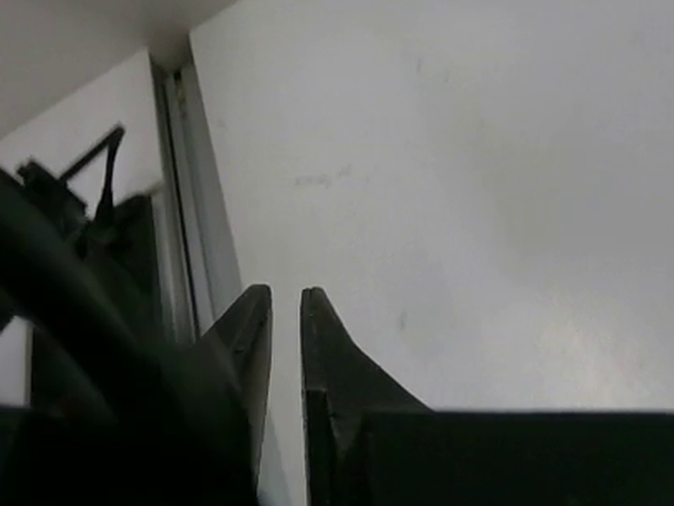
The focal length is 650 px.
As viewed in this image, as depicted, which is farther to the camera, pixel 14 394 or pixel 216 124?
pixel 216 124

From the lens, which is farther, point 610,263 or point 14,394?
point 14,394

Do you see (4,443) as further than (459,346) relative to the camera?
No

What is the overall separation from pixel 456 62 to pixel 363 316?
7.31 inches

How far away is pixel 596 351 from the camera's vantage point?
0.29 meters

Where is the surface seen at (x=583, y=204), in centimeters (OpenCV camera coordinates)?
(12.4, -2.5, 33.0)

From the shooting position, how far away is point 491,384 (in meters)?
0.30

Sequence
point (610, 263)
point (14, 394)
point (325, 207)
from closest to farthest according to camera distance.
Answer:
point (610, 263) → point (325, 207) → point (14, 394)

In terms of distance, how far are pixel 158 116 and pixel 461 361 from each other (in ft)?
1.15

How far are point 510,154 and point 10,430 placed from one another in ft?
1.17

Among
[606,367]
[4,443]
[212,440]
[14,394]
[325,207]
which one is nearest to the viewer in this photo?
[4,443]

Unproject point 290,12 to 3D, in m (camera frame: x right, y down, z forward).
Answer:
(-0.040, -0.205, 0.542)

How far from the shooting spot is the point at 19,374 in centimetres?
44.4

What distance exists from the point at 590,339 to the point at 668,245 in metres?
0.06

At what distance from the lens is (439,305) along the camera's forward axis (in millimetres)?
334

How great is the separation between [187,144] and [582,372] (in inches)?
13.78

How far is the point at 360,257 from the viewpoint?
37.3 cm

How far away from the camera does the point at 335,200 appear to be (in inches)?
15.89

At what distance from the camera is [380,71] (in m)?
0.45

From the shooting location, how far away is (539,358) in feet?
0.98

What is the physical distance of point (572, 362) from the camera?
29.2 cm

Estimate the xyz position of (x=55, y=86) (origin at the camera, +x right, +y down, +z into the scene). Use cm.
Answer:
(-27.0, -16.0, 60.3)

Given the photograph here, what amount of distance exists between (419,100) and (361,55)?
7.7cm
